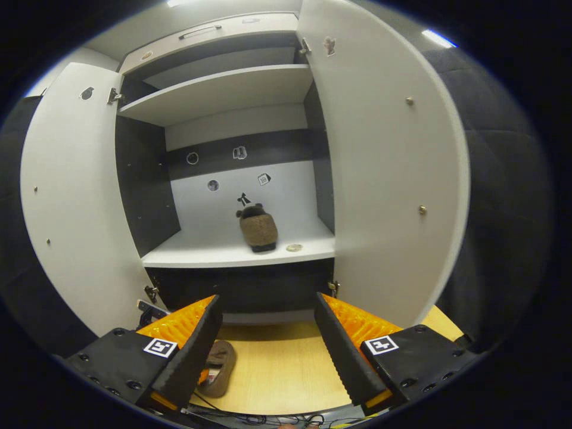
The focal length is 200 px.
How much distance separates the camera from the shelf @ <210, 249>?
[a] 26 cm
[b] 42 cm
b

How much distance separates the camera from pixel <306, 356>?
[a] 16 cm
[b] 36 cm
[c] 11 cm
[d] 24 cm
b

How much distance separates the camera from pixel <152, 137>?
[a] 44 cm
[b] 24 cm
a

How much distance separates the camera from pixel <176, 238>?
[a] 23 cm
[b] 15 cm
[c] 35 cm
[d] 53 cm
d

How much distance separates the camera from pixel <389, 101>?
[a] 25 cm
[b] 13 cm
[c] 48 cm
b

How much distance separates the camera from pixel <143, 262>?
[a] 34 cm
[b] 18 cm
a

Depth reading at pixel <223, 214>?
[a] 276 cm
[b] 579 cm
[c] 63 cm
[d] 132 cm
c

